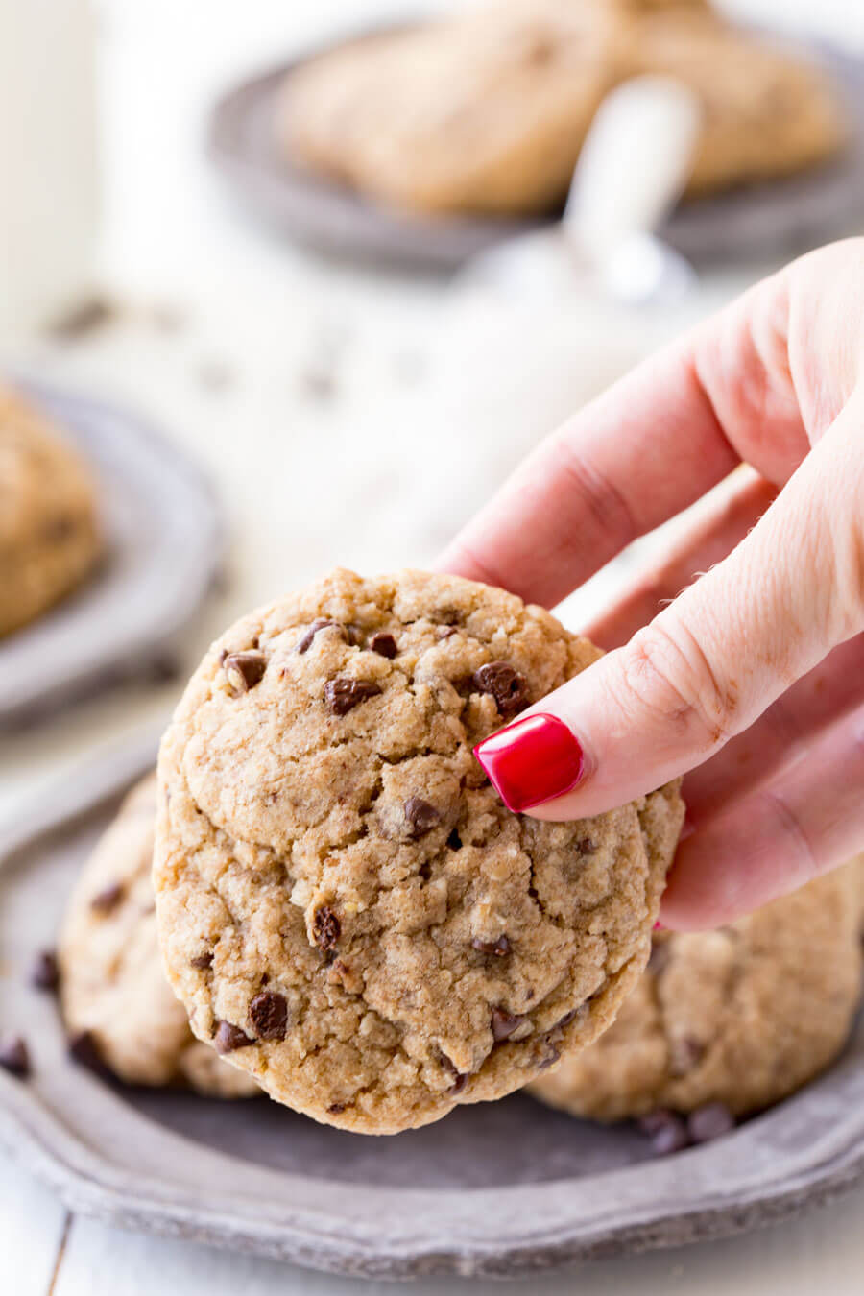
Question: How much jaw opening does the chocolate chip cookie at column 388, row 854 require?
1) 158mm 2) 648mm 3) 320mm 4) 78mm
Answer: 4)

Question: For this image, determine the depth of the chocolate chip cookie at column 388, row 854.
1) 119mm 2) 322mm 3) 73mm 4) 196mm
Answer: 2)

